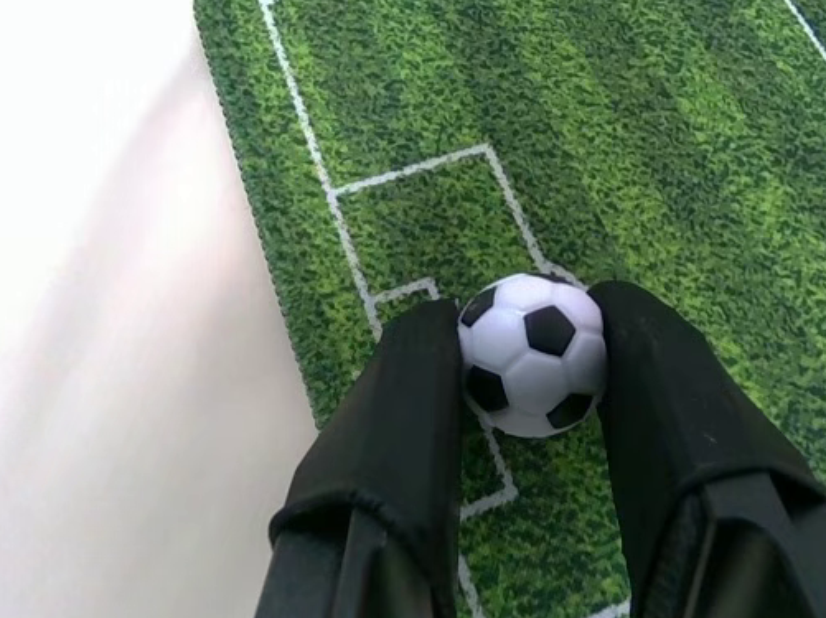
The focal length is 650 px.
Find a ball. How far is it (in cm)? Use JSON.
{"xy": [533, 353], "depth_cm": 8.4}
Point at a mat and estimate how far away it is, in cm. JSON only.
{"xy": [671, 84], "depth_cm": 13.2}
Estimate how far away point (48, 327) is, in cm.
11.1
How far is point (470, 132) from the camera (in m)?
0.12
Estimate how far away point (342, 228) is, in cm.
11.5
